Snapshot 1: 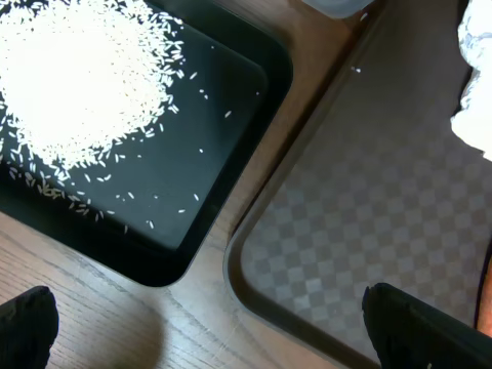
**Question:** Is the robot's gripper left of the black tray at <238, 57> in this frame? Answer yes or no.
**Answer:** yes

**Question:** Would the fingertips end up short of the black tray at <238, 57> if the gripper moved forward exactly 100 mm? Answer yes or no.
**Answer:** yes

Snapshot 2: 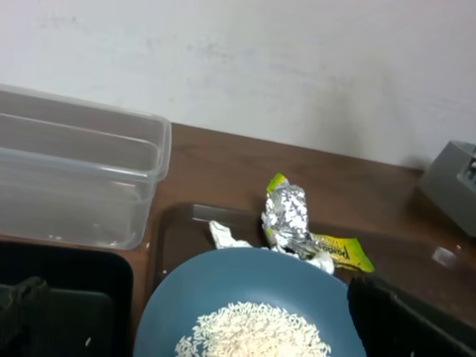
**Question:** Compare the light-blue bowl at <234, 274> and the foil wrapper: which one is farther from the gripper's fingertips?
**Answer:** foil wrapper

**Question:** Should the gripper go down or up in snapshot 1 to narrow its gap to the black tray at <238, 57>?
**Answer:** up

